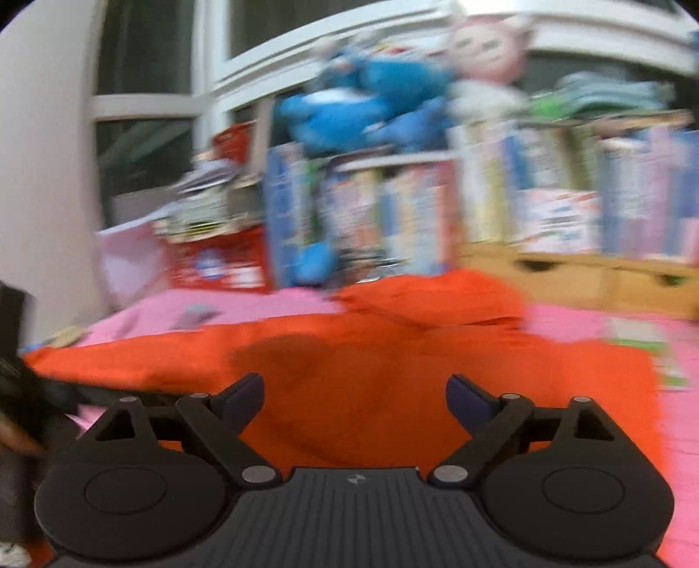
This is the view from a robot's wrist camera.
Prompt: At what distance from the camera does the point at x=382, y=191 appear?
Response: 21.5 in, roughly.

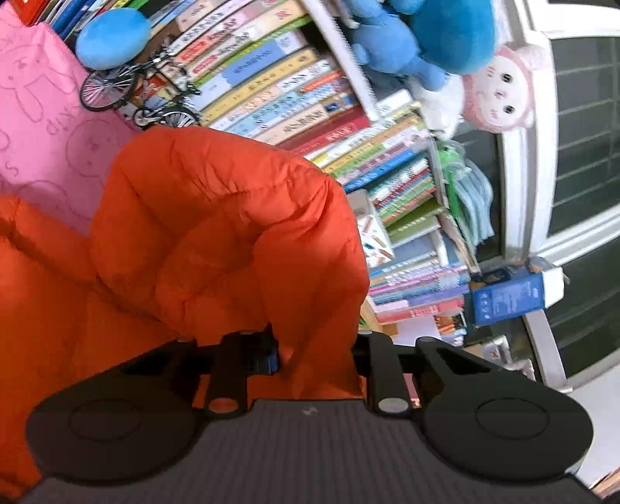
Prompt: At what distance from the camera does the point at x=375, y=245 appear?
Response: 17.5 in, roughly.

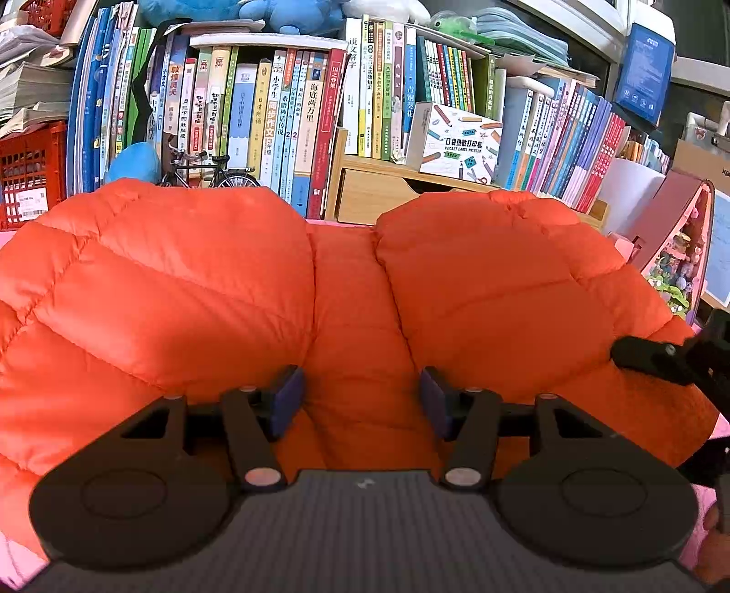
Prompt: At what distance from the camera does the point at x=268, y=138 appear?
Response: 15.2 in, roughly.

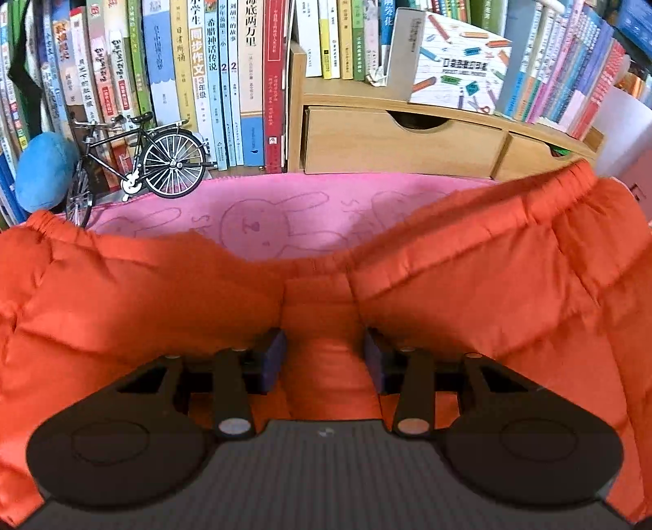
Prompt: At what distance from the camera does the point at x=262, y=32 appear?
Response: 7.7 in, roughly.

